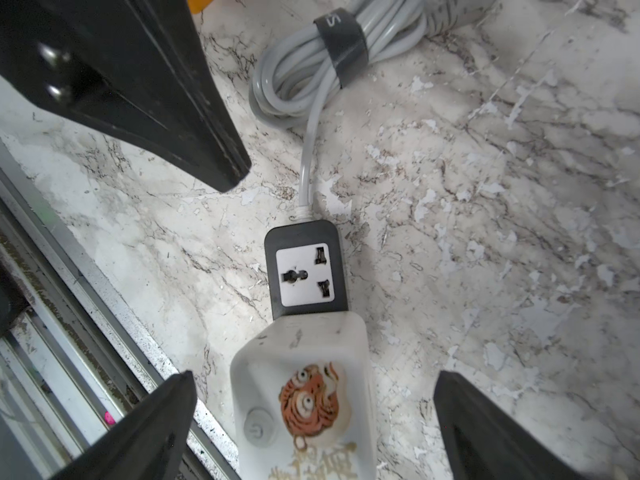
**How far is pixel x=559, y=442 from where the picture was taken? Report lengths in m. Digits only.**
0.178

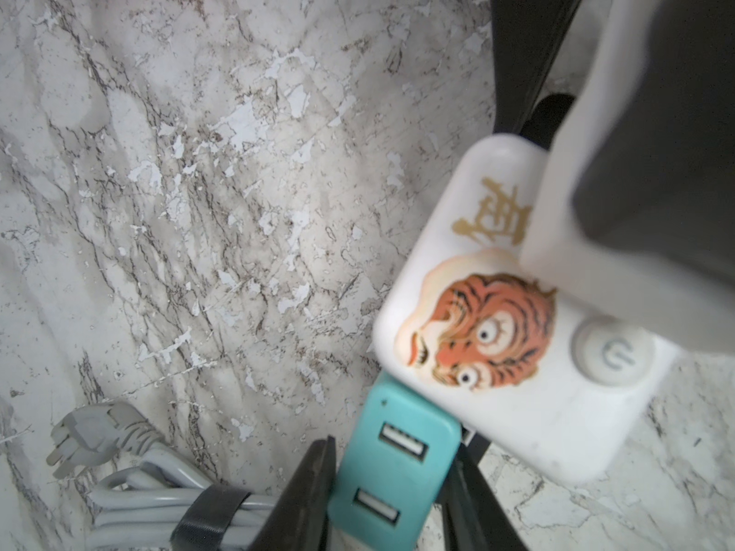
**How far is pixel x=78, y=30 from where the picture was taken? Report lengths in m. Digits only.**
0.220

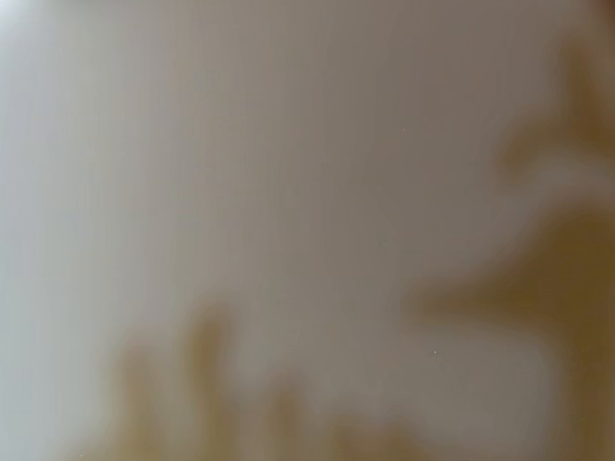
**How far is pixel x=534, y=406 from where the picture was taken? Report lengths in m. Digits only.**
0.096

